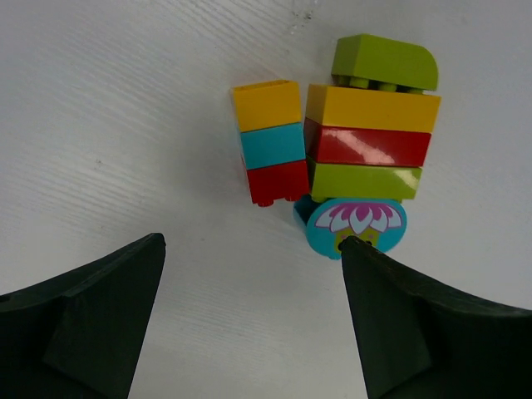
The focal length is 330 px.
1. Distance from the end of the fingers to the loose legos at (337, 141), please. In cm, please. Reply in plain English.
The loose legos at (337, 141) is 6.8 cm away.
